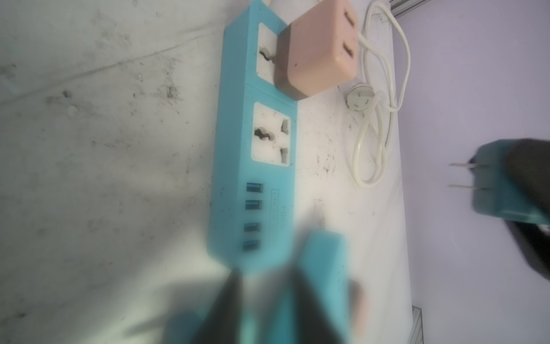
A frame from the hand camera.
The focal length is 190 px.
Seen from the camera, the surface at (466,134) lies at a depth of 420 millimeters.
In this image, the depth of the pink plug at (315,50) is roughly 106 millimeters.
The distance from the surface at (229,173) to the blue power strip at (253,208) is 24 millimeters.
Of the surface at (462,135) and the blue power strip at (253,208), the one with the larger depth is the surface at (462,135).
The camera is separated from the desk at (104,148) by 93 millimeters.
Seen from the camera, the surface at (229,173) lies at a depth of 116 millimeters.
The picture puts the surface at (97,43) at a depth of 93 millimeters.
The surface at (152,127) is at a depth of 107 millimeters.
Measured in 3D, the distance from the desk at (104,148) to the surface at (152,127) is 24 millimeters.
